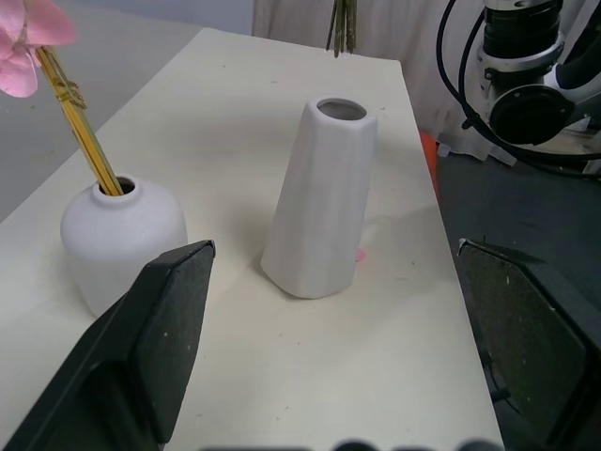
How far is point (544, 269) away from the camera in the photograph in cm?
7.6

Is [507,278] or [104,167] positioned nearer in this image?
[507,278]

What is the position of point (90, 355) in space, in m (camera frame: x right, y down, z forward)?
(-0.034, 0.021, 0.058)

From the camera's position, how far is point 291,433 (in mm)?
226

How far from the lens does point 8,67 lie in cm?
13.7

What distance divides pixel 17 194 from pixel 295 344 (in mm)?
298

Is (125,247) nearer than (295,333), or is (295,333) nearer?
(125,247)

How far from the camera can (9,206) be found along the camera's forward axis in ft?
1.082

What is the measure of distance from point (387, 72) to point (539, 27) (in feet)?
1.407

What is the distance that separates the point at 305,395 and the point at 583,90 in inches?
12.91

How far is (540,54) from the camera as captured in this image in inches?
11.91

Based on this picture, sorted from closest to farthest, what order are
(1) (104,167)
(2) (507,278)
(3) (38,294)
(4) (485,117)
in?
(2) (507,278) < (1) (104,167) < (3) (38,294) < (4) (485,117)

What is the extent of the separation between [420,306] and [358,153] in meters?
0.149

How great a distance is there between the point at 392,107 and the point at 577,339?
1.900 ft

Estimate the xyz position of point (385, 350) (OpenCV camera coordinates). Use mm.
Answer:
(62, 92, 273)

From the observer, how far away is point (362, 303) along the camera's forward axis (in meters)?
0.300

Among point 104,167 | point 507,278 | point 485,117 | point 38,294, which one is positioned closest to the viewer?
point 507,278

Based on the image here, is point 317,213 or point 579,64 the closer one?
point 317,213

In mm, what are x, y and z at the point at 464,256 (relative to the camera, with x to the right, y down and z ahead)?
(45, 8, 102)

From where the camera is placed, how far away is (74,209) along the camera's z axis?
0.217 meters

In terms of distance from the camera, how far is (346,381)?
0.253 m

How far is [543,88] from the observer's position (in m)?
0.310

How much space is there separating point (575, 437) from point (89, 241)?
8.91 inches
